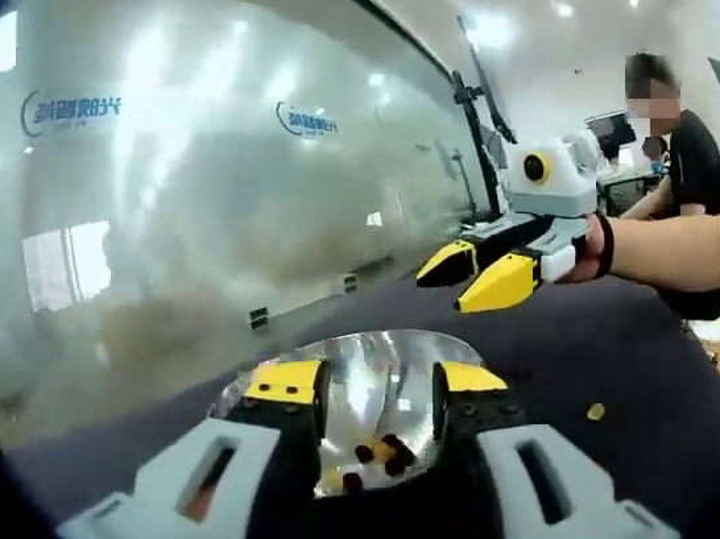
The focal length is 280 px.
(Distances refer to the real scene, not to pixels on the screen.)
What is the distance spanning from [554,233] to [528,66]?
12.832 feet

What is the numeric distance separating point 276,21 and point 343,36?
0.406 metres

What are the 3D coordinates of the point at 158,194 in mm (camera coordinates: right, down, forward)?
(-375, -128, 403)

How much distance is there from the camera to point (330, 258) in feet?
2.627

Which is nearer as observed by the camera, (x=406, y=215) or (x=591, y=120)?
(x=406, y=215)

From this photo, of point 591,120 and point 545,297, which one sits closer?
point 545,297

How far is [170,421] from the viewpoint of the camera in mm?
292

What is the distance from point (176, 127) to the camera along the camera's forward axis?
0.416 meters

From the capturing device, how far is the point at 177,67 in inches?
15.28

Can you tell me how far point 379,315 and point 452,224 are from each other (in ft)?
4.261

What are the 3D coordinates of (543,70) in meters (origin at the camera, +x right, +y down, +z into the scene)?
(2.338, -2.488, 2.269)

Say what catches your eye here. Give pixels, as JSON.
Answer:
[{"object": "frosted glass wall", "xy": [206, 190]}]

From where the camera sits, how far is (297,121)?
0.698 metres

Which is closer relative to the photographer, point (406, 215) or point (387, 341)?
point (387, 341)

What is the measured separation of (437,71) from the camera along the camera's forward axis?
6.319 ft

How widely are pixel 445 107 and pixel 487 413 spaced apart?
2384 millimetres

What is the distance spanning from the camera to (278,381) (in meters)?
0.090

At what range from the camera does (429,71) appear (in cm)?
175.3
